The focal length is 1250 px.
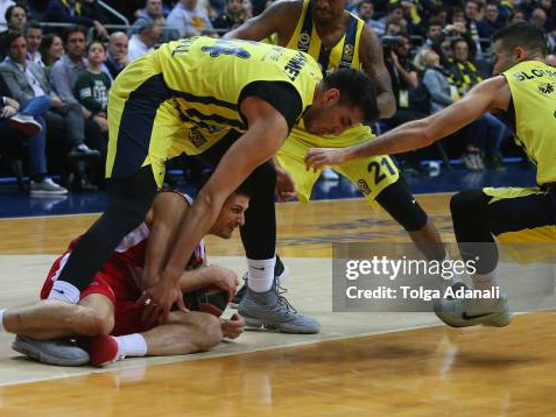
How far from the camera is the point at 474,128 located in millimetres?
16529

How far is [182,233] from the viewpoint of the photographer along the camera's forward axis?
4.99 metres

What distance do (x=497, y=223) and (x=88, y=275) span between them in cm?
179

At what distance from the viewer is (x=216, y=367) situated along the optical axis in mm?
5015

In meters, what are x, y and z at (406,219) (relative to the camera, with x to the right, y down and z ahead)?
(0.67, 0.06, 6.57)

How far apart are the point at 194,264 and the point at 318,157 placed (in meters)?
0.76

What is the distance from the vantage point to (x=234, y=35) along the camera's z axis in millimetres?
6846

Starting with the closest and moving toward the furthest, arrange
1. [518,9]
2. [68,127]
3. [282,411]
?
[282,411], [68,127], [518,9]

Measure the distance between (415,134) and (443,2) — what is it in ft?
47.3

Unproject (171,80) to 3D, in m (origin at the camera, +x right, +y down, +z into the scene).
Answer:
(-0.47, -0.56, 5.48)

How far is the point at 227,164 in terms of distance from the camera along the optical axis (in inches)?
196

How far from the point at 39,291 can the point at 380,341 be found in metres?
2.12

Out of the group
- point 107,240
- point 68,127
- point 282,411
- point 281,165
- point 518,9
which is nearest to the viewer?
point 282,411

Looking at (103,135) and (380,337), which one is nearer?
(380,337)

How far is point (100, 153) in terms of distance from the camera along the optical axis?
509 inches

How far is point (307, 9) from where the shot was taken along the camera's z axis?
7047 millimetres

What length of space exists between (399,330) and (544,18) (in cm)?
1509

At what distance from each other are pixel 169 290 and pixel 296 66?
1.10 m

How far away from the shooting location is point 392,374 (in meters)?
4.90

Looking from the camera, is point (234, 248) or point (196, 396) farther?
point (234, 248)

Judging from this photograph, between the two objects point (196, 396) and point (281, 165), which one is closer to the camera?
point (196, 396)

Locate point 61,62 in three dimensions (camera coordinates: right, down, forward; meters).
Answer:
(-2.28, -1.54, 13.09)

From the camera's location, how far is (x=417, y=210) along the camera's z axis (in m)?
6.60
